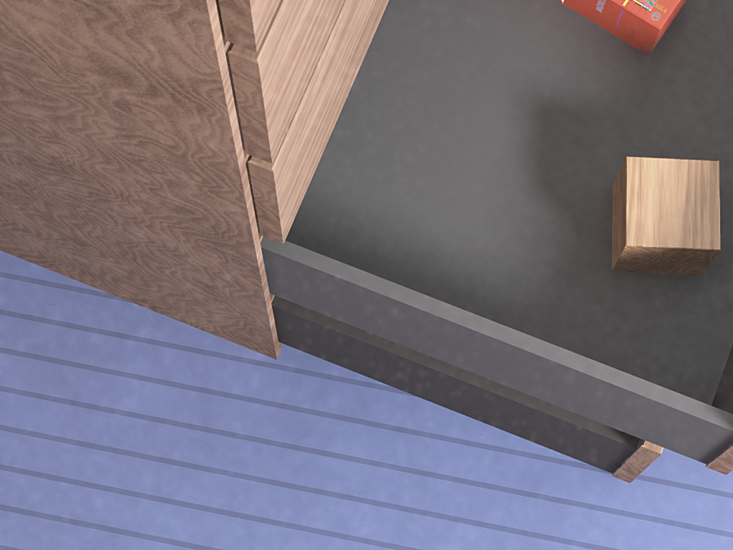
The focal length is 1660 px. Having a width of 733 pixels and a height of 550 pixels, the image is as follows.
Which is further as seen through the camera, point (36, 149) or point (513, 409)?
point (513, 409)

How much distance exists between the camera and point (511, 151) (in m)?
0.953

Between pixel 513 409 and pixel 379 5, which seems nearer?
pixel 379 5

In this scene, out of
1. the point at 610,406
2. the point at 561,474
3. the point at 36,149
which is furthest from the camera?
the point at 561,474

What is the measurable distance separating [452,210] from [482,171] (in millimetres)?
29

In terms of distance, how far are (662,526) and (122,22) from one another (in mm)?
565

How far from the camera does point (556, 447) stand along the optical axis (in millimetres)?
1017

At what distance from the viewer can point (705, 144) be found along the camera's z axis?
0.956 metres

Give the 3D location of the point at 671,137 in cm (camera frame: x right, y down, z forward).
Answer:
(17.6, -8.0, 95.7)

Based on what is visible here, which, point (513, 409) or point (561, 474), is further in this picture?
point (561, 474)

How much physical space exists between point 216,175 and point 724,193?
35.2 cm

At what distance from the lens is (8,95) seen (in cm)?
73.0

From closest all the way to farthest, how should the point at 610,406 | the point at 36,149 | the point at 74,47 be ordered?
the point at 74,47 < the point at 36,149 < the point at 610,406

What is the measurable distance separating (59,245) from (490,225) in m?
0.256

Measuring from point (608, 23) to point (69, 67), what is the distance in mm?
405

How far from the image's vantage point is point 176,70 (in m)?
0.615

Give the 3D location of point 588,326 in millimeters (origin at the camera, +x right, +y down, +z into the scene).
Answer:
(124, 29, 926)

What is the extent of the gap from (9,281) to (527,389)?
0.357 metres

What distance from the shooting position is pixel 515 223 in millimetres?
942

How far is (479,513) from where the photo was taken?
3.356ft

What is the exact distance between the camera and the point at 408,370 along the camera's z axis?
978mm

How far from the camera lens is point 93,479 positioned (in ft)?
3.368

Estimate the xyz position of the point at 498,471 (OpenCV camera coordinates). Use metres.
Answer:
(0.082, 0.122, 1.030)
